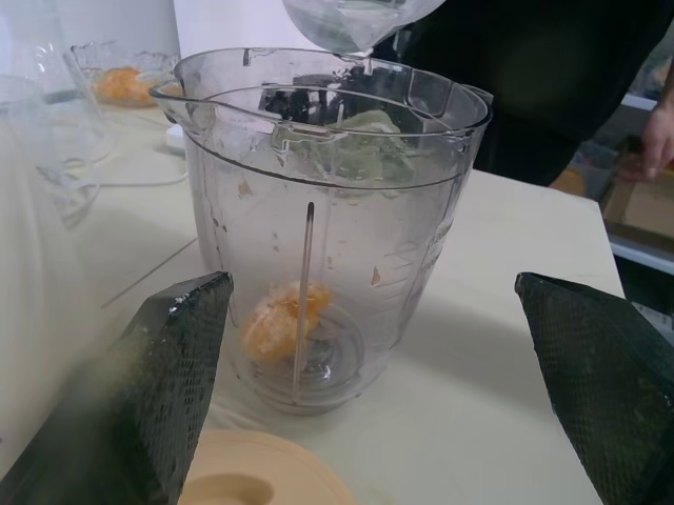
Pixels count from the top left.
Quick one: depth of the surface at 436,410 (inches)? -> Around 10.0 inches.
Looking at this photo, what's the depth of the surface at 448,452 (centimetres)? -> Roughly 23.3 centimetres from the viewpoint.
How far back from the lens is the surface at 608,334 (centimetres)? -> It's roughly 6.7 centimetres from the lens.
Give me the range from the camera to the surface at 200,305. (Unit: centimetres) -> Roughly 7.8 centimetres from the viewpoint.
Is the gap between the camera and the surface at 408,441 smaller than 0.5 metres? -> yep
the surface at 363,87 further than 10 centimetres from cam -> yep
